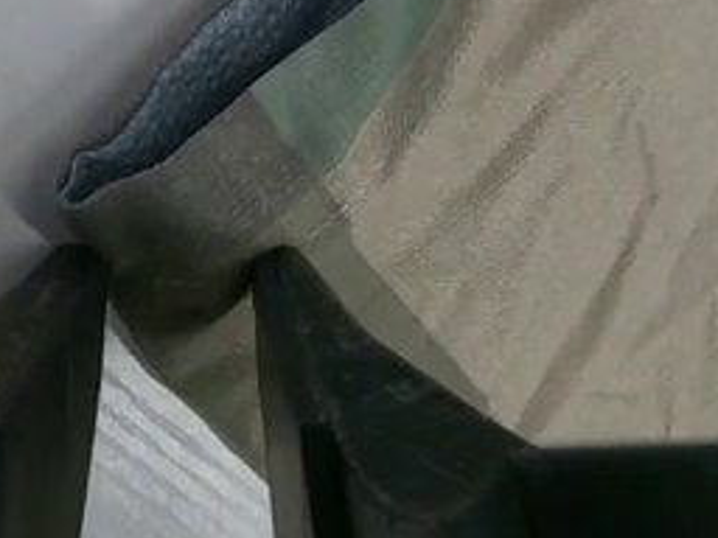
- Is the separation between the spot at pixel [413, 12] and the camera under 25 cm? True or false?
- true
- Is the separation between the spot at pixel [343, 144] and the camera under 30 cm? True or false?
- true
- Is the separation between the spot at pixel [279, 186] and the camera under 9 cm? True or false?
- false
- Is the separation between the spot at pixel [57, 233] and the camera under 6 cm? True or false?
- false
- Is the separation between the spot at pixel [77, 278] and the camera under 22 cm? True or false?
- true
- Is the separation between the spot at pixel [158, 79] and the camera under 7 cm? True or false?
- false
